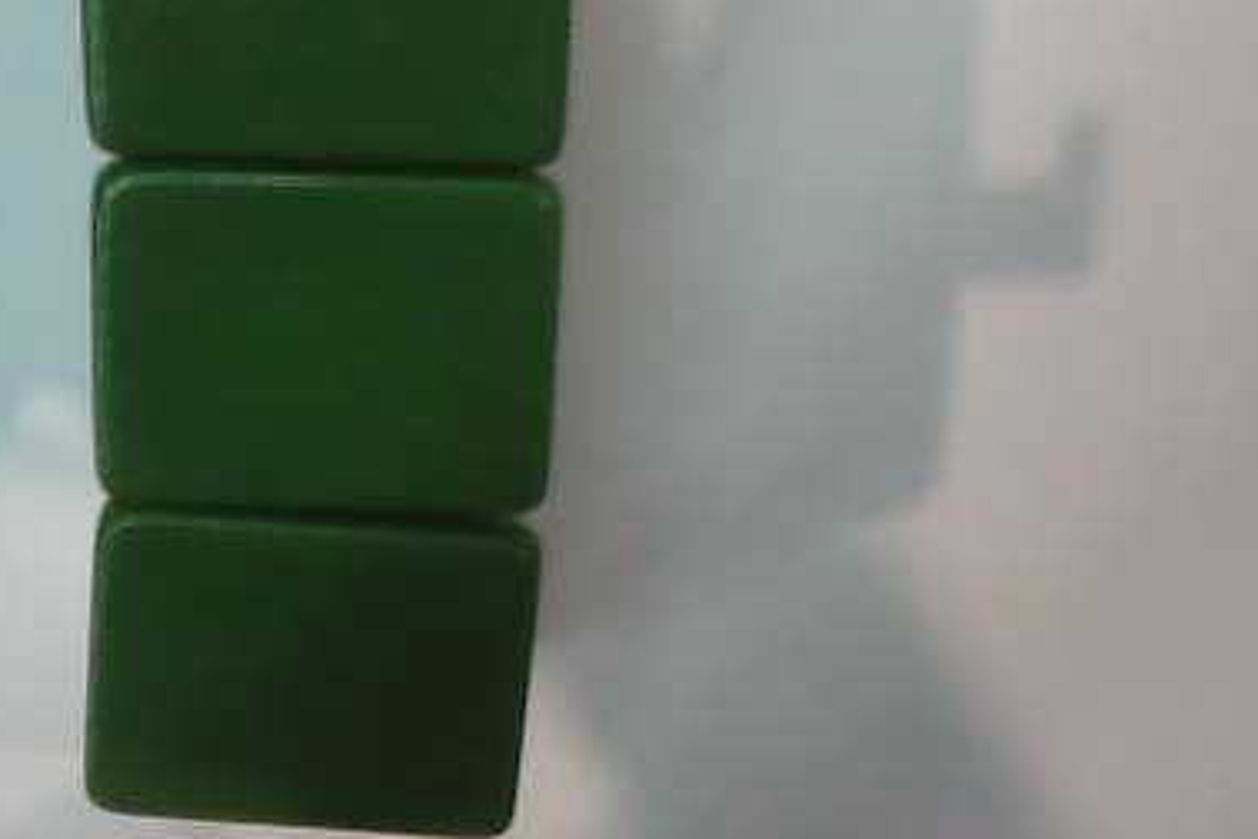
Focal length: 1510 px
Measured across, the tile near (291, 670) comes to 0.043 m.
